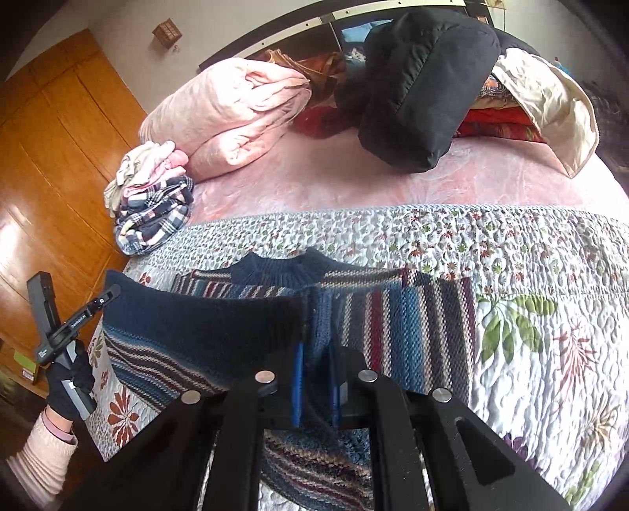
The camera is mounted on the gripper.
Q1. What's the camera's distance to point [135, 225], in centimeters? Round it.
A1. 58

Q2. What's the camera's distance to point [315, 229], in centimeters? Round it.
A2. 43

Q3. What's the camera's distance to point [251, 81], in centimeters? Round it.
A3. 59

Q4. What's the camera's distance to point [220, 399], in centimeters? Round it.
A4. 7

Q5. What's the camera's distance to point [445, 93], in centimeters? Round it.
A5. 27

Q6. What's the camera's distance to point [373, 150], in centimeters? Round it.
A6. 40

